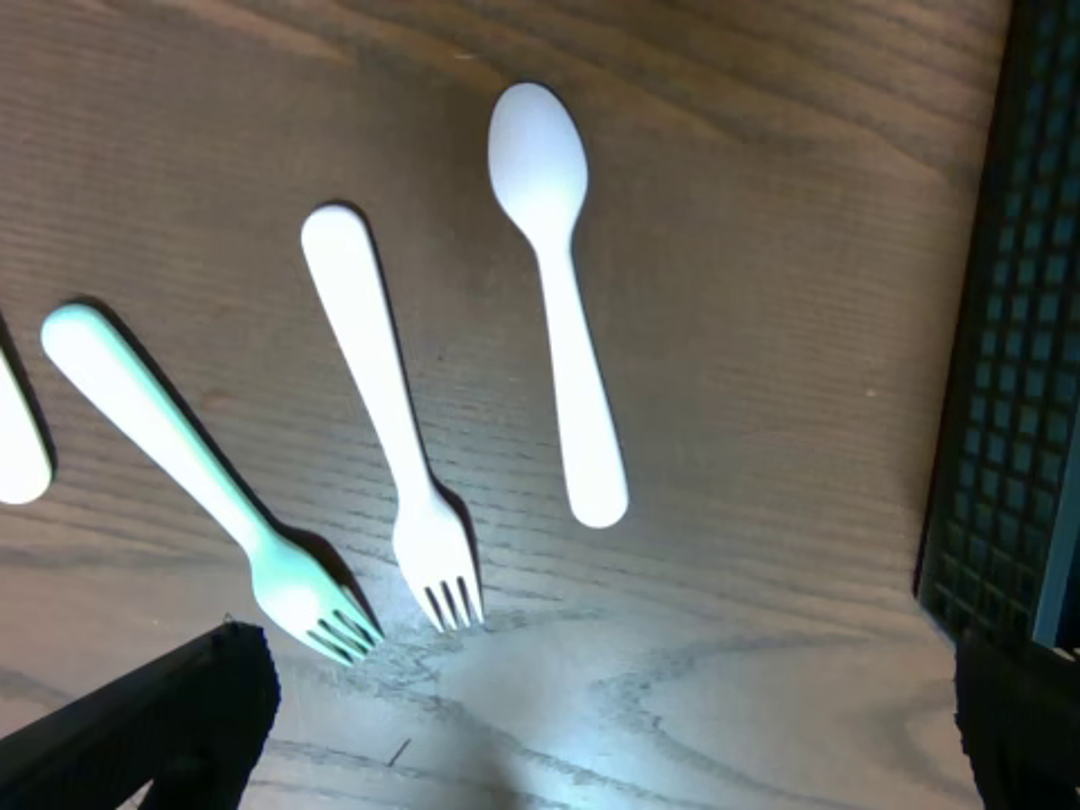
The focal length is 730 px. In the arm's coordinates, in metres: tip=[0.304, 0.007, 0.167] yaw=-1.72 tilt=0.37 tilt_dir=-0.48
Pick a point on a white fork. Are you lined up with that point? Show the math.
White fork: at (430, 536)
Going straight down, the gripper lands at: (540, 446)
Gap right in the image ≈ -0.040 m
Gap up in the image ≈ -0.033 m
Image right, in the arm's axes = (cos(yaw), sin(yaw)) = (cos(-1.72), sin(-1.72)) = (-0.149, -0.989)
Image up, in the arm's axes = (-sin(yaw), cos(yaw)) = (0.989, -0.149)
Move = gap right * image right + gap up * image up = -0.040 * (-0.149, -0.989) + (-0.033) * (0.989, -0.149) = (-0.027, 0.044) m
Target = tip + move = (0.304, 0.007) + (-0.027, 0.044) = (0.277, 0.051) m
Distance to move = sqrt((-0.027)^2 + 0.044^2) = 0.052 m
Lined up (within 0.02 m)? 0.052 >= 0.02, so no
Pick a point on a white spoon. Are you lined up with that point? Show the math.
White spoon: at (536, 147)
Going straight down, the gripper lands at: (540, 446)
Gap right in the image ≈ -0.003 m
Gap up in the image ≈ 0.106 m
Image right, in the arm's axes = (cos(yaw), sin(yaw)) = (cos(-1.72), sin(-1.72)) = (-0.149, -0.989)
Image up, in the arm's axes = (-sin(yaw), cos(yaw)) = (0.989, -0.149)
Move = gap right * image right + gap up * image up = -0.003 * (-0.149, -0.989) + 0.106 * (0.989, -0.149) = (0.105, -0.013) m
Target = tip + move = (0.304, 0.007) + (0.105, -0.013) = (0.409, -0.006) m
Distance to move = sqrt(0.105^2 + (-0.013)^2) = 0.106 m
Lined up (within 0.02 m)? 0.106 >= 0.02, so no
